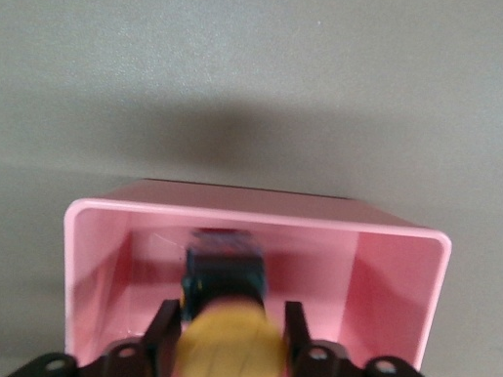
The remaining forward travel before the fingers are even with the pink box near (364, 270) is 4.9cm.
In its own frame, the gripper should go toward the pink box by 7.0cm to the right and 0.7cm up.
From the lens, the yellow button is about 12.8cm away.
